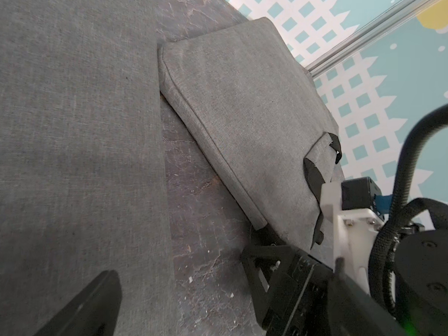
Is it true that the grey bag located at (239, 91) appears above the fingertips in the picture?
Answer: Yes
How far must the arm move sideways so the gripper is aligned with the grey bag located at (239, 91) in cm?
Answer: Right 2.7 centimeters
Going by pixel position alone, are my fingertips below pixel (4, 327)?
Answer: No
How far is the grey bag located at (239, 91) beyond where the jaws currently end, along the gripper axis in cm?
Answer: About 28.1 centimeters
